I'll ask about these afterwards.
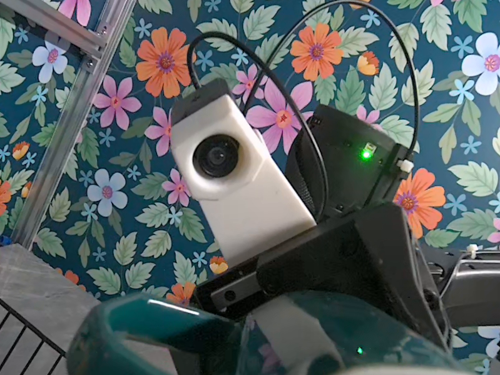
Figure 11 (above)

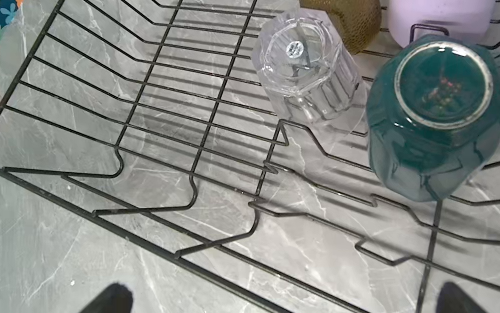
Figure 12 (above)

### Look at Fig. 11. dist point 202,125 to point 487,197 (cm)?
Approximately 69.7 centimetres

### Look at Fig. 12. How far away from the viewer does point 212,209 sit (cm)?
Approximately 35.7 centimetres

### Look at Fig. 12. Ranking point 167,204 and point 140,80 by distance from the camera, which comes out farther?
Point 140,80

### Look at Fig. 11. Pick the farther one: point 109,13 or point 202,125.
Point 109,13

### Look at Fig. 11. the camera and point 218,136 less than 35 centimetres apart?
Yes

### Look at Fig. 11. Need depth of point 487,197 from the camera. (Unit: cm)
Approximately 73.7 centimetres

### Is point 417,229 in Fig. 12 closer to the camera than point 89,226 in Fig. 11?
Yes

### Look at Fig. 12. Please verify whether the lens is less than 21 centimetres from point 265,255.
No

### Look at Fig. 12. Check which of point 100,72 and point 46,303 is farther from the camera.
Point 100,72

